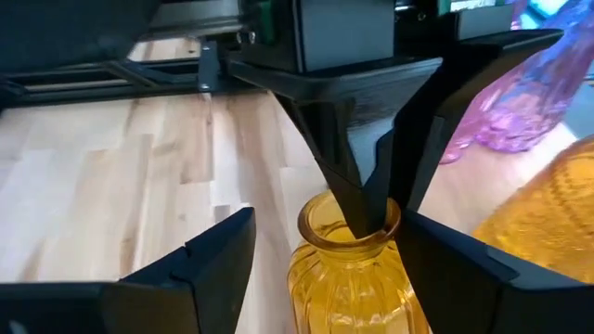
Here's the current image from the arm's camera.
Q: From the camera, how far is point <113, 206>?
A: around 37.2 centimeters
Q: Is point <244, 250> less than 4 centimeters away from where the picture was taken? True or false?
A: false
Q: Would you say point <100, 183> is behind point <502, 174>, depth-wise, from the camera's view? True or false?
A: true
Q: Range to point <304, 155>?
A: around 43.0 centimeters
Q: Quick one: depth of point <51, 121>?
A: around 45.5 centimeters
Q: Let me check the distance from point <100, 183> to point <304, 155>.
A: around 27.4 centimeters
